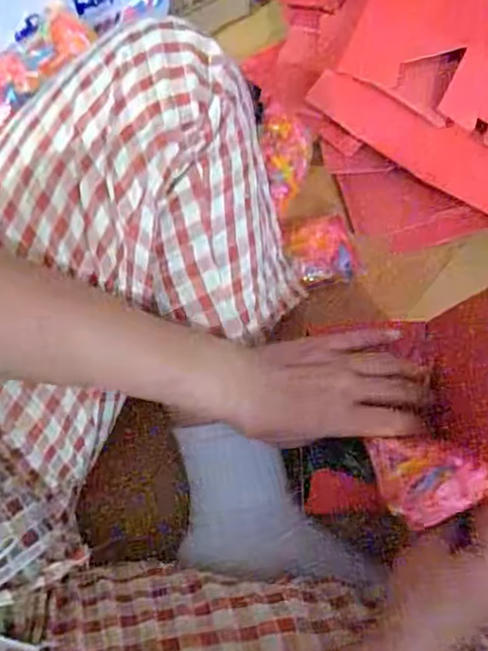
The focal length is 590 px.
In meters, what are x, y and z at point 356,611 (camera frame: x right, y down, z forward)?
(0.075, 0.191, 0.384)

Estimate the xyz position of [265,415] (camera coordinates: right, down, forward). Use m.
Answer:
(0.015, 0.061, 0.402)

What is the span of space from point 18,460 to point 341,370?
0.233m

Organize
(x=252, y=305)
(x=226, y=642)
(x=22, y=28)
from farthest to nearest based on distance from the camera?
(x=22, y=28) > (x=252, y=305) > (x=226, y=642)

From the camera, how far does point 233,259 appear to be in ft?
1.443

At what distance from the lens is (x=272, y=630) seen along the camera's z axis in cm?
36.9

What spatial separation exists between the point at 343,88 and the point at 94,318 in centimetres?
33.6

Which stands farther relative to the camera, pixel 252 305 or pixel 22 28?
pixel 22 28

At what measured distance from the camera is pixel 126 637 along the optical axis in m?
0.372

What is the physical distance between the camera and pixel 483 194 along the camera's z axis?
55.1 cm

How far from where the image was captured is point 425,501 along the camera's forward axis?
0.359 meters

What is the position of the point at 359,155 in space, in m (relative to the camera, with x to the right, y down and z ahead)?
(0.111, -0.163, 0.576)

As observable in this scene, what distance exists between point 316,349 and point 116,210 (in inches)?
6.59

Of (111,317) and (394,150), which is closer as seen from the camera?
(111,317)

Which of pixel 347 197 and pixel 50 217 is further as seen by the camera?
pixel 347 197

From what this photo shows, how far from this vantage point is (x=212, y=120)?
1.412 feet

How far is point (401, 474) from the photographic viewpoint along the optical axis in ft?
1.227

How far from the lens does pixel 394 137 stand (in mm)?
559

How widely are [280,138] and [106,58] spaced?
0.625ft

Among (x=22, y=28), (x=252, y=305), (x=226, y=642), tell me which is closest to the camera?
(x=226, y=642)

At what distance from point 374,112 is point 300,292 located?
0.186 meters

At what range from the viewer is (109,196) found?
0.412 metres

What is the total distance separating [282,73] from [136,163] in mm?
270
